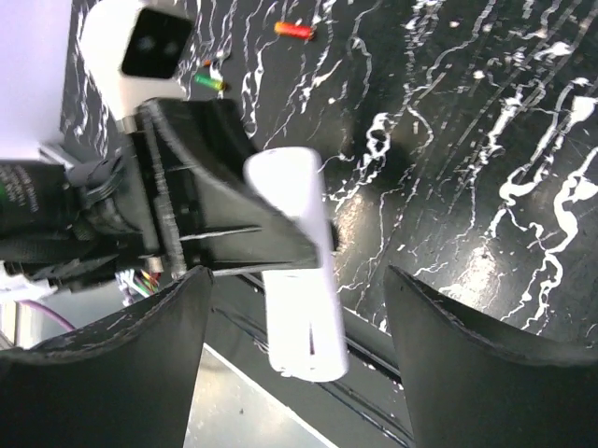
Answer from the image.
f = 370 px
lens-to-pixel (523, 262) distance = 309 mm
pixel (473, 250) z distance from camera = 328 mm
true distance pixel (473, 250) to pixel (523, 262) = 41 mm
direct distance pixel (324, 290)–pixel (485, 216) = 191 mm
